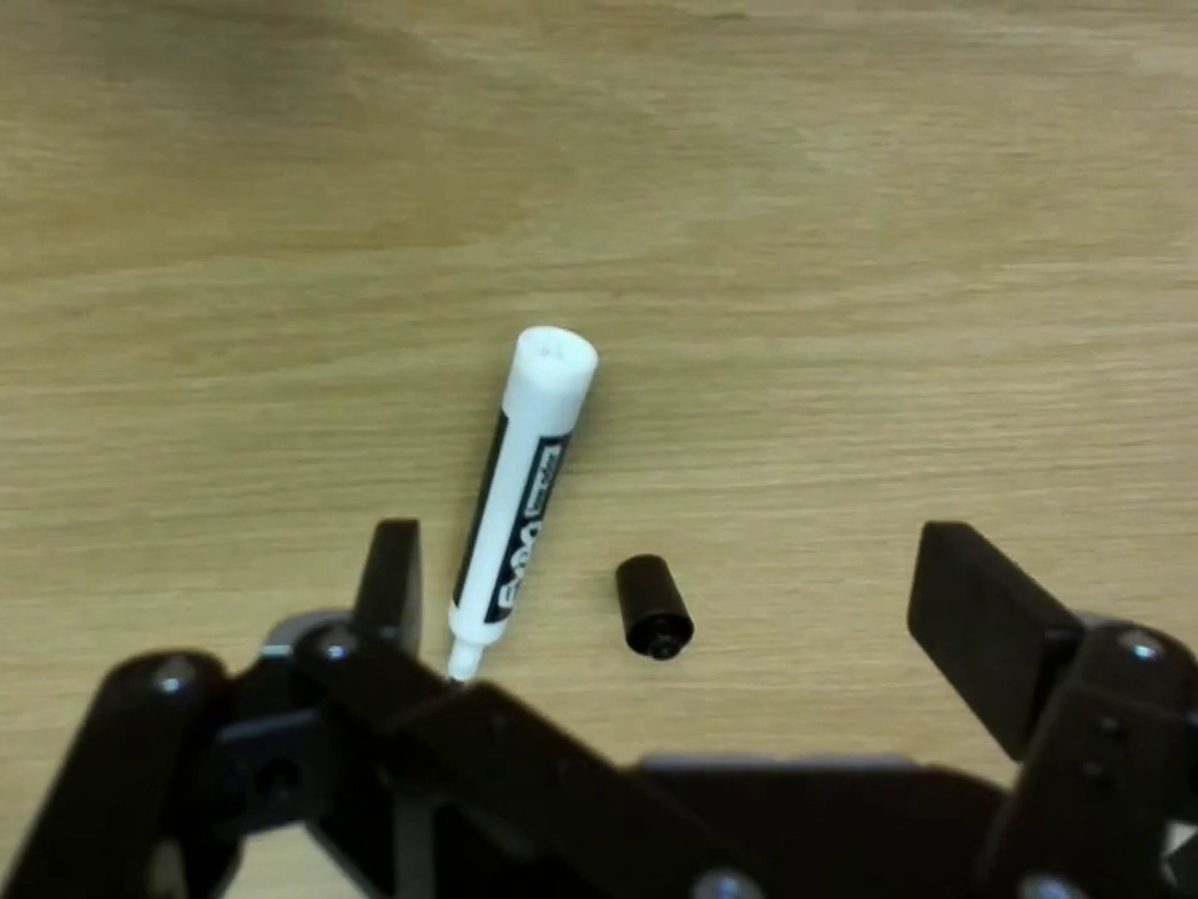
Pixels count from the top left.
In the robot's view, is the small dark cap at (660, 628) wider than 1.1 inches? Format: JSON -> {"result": false}
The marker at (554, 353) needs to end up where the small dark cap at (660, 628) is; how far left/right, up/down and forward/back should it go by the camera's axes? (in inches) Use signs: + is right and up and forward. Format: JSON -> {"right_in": 1.2, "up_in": -2.7, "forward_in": 1.6}
